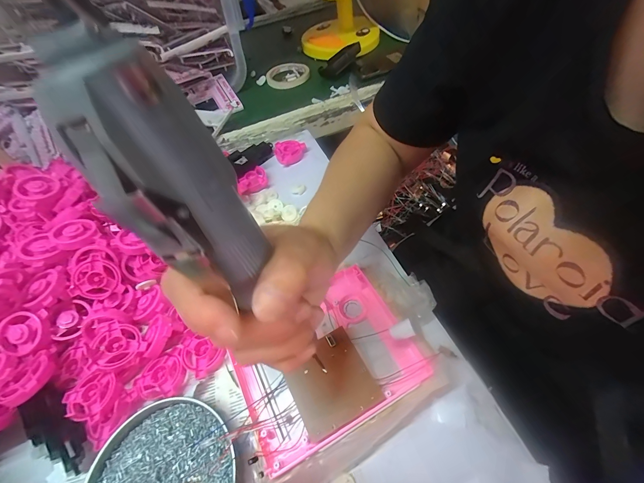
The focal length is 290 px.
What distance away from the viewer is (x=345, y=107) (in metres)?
0.57

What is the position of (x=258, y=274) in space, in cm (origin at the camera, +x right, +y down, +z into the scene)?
(-3.0, 1.6, 13.9)

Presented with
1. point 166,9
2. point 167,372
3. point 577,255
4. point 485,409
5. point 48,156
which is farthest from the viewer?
point 166,9

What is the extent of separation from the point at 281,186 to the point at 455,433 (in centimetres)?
38.8

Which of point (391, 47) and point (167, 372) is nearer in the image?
point (167, 372)

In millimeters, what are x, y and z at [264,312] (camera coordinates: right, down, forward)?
(-25, 31, 128)

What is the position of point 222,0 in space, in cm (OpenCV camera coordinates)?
(-17.6, -42.9, 52.3)

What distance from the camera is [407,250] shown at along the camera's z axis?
0.47 m

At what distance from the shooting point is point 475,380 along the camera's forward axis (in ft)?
0.95

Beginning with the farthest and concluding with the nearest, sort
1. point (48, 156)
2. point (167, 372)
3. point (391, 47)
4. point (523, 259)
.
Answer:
point (391, 47)
point (48, 156)
point (167, 372)
point (523, 259)

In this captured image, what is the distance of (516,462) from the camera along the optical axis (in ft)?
0.83

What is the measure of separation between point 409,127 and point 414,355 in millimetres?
233

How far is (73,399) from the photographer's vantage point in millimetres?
301

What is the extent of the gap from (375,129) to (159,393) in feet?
1.20

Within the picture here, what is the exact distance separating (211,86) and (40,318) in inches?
21.30

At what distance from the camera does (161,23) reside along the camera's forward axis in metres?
0.62

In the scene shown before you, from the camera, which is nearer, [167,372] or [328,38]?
[167,372]

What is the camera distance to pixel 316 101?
0.59 m

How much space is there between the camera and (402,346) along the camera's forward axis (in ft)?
0.95

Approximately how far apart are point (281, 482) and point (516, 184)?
11.95 inches

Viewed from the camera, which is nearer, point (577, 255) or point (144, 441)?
point (577, 255)

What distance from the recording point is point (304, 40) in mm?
744

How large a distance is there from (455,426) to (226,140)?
0.54 m
